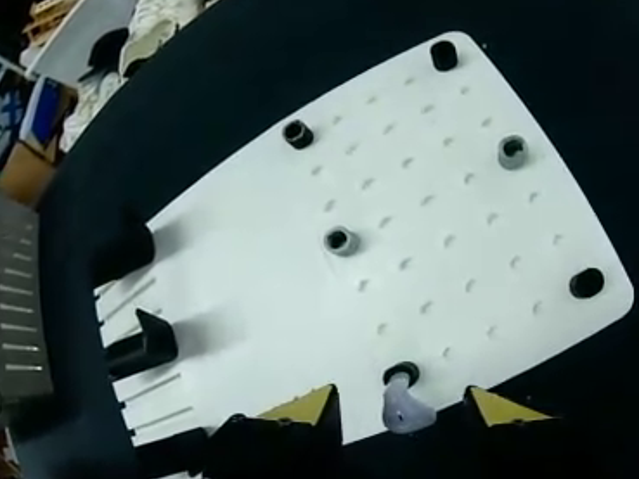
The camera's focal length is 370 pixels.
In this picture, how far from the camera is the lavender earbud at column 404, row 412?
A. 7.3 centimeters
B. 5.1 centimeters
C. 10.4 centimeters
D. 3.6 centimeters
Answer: C. 10.4 centimeters
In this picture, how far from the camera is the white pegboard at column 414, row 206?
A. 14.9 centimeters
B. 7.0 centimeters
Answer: A. 14.9 centimeters
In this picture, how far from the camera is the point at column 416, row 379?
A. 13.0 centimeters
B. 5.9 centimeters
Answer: A. 13.0 centimeters
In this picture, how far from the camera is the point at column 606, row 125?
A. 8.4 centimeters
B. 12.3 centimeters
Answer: B. 12.3 centimeters
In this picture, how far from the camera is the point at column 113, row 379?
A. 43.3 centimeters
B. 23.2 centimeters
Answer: B. 23.2 centimeters
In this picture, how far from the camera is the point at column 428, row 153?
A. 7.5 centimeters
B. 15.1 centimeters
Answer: B. 15.1 centimeters
